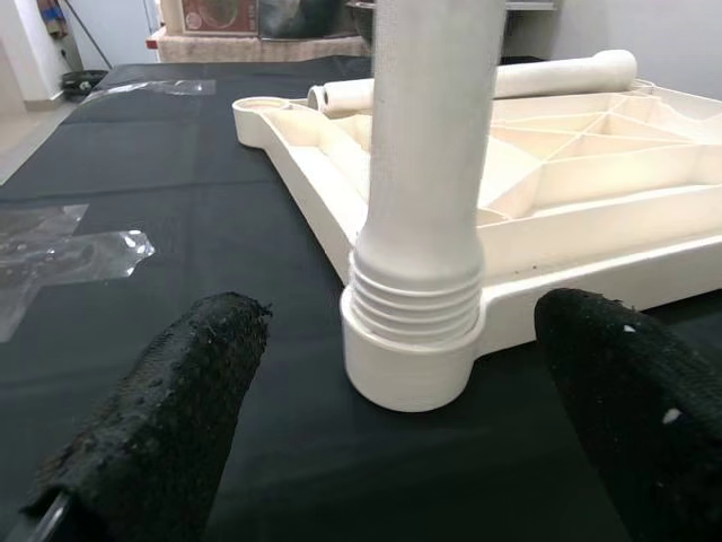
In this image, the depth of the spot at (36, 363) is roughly 203 millimetres.
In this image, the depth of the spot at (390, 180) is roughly 137 millimetres.
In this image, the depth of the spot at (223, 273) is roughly 265 millimetres.
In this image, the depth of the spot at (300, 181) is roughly 305 millimetres.
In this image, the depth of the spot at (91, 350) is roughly 211 millimetres.
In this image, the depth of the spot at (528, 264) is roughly 223 millimetres.
